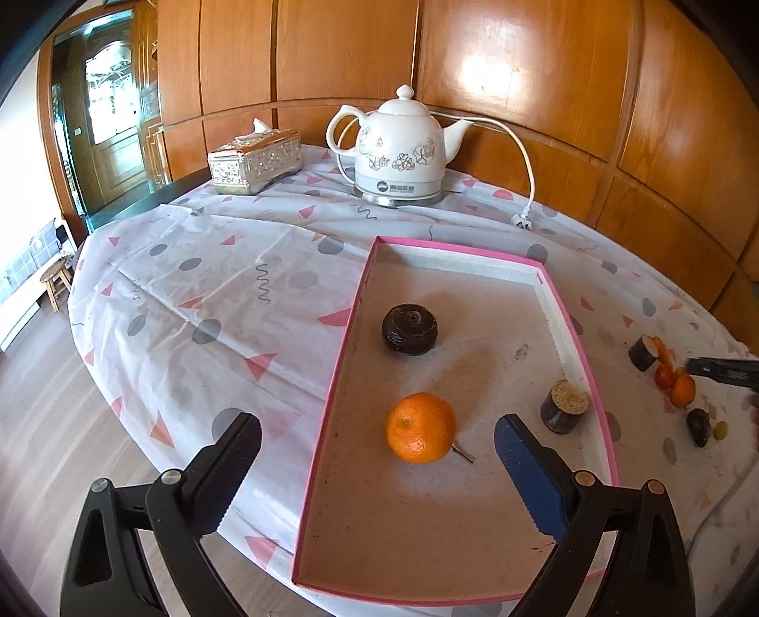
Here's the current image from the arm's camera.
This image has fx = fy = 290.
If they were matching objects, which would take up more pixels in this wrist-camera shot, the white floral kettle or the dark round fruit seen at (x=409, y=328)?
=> the dark round fruit
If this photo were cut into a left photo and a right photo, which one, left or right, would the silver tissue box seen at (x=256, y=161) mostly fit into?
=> left
